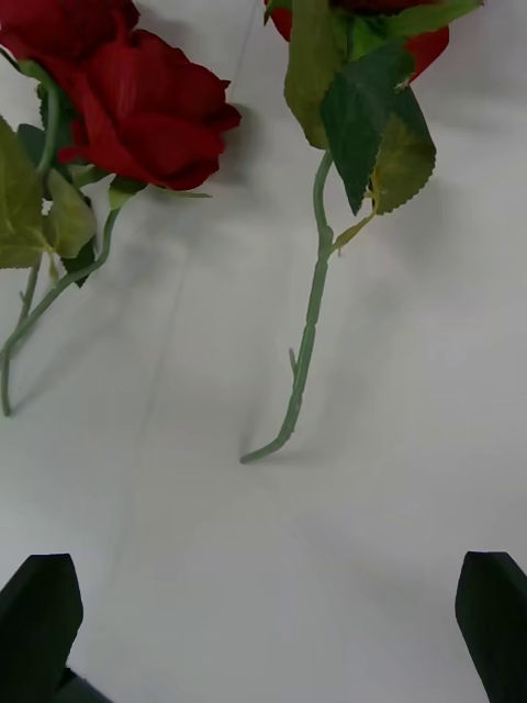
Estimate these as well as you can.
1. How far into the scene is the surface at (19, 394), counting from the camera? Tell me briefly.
The surface at (19, 394) sits 348 mm from the camera.
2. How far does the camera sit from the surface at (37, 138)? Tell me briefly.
Looking through the camera, the surface at (37, 138) is about 273 mm away.
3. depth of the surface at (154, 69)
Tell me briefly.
The estimated depth of the surface at (154, 69) from the camera is 181 mm.
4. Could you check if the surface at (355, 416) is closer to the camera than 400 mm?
Yes
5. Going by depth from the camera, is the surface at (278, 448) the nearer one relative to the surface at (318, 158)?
No
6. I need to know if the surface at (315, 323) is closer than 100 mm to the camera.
No
